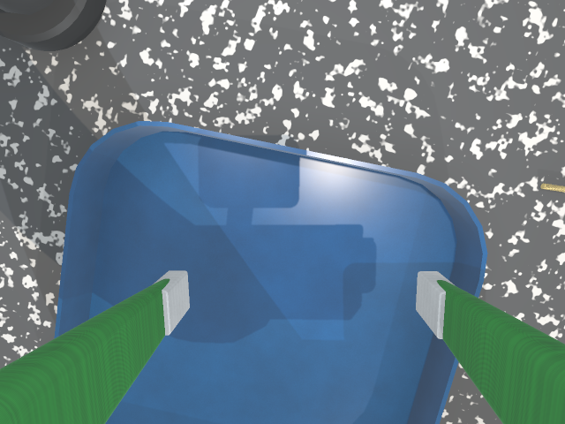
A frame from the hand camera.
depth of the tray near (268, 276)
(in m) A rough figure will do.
0.24 metres
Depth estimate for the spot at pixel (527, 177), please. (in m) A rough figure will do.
0.22 metres
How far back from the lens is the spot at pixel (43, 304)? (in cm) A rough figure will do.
26 centimetres
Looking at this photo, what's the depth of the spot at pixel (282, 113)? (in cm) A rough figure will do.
23 centimetres
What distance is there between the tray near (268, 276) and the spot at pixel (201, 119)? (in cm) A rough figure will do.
12 centimetres
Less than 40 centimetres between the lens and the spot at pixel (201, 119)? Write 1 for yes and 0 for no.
1
